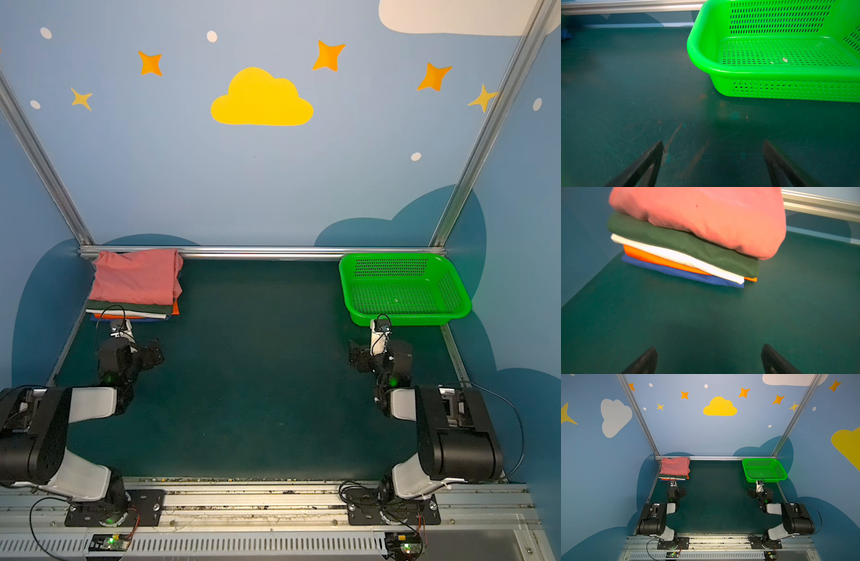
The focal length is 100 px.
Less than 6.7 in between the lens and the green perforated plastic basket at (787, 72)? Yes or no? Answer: yes
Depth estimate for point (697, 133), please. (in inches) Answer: 6.5
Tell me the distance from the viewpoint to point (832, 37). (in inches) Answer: 10.7
